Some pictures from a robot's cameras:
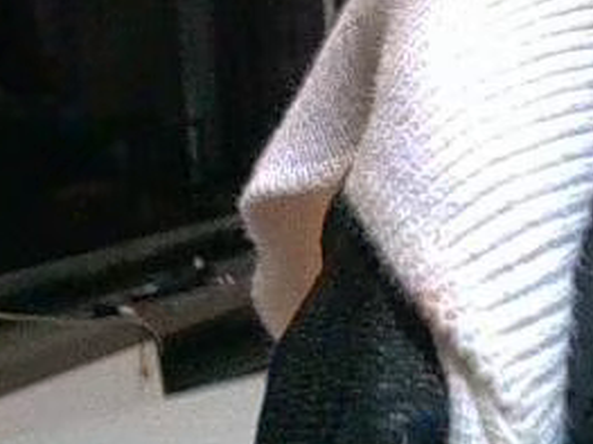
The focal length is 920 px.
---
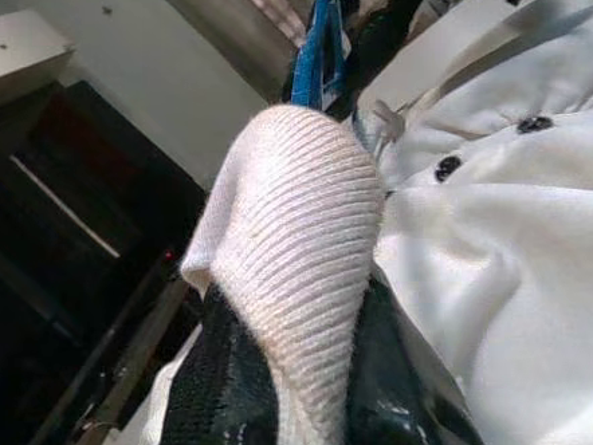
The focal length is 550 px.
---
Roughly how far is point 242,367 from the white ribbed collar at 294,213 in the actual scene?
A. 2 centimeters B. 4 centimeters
A
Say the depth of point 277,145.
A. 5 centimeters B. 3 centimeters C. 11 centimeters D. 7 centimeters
D
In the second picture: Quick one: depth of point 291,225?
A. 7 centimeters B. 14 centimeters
A
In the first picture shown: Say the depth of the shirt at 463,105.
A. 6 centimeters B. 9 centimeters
A
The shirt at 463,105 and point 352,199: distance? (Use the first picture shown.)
1 centimeter
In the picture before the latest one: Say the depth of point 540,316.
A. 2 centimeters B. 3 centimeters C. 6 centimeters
C
